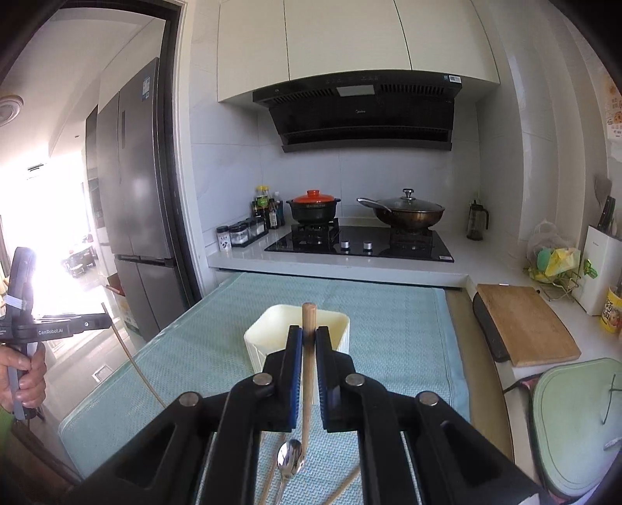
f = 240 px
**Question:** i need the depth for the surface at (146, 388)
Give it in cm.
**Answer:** 39.4 centimetres

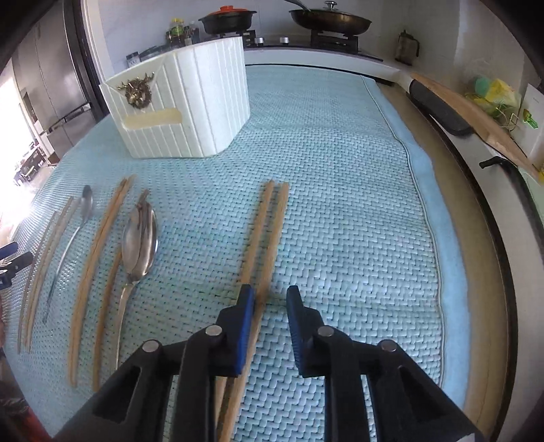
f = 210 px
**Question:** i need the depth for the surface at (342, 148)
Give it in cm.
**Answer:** 21.4 centimetres

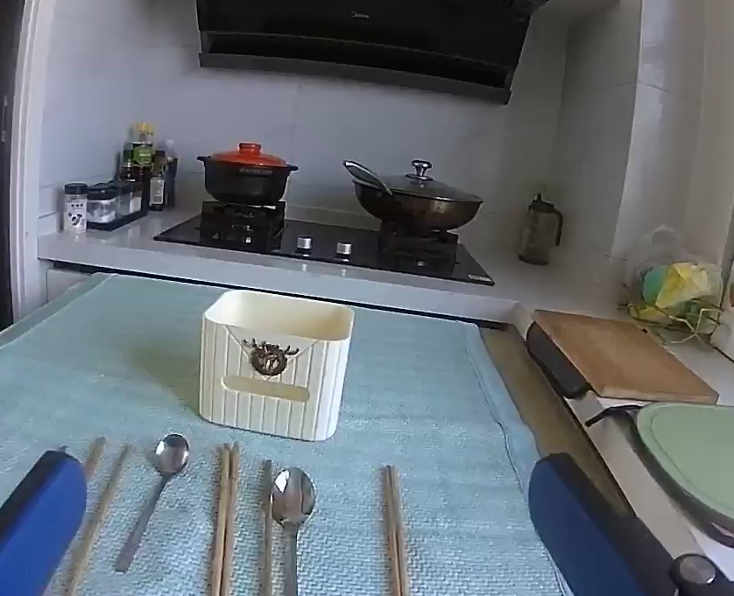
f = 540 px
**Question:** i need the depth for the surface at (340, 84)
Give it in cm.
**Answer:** 147.2 centimetres

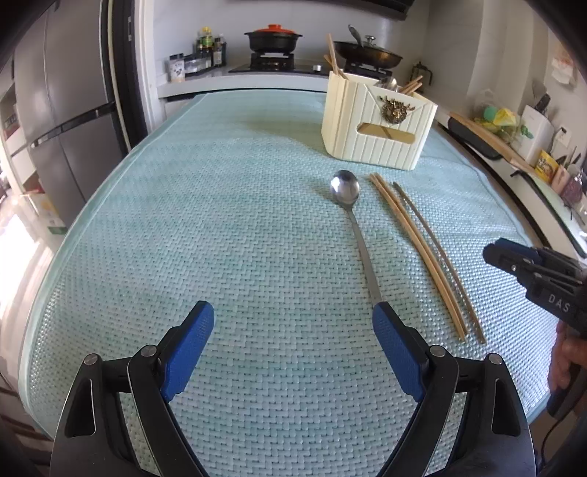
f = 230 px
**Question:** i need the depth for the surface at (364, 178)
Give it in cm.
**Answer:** 28.9 centimetres

